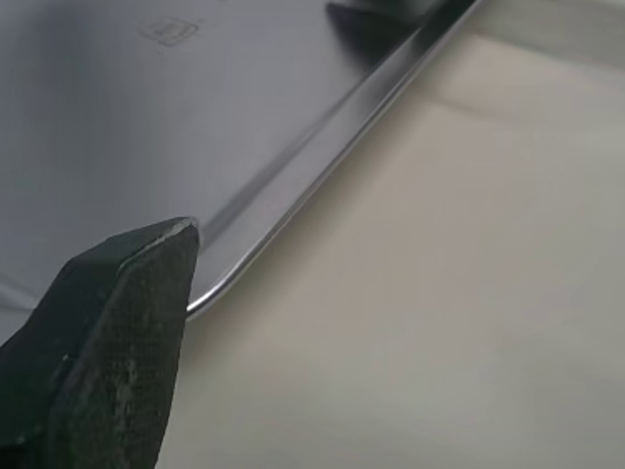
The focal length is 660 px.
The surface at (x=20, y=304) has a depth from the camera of 16.9 cm.
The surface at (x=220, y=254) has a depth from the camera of 16.0 cm.
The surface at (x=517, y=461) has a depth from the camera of 14.5 cm.
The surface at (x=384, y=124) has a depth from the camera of 23.0 cm.
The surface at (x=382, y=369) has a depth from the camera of 16.0 cm.
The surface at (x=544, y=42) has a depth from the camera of 27.9 cm.
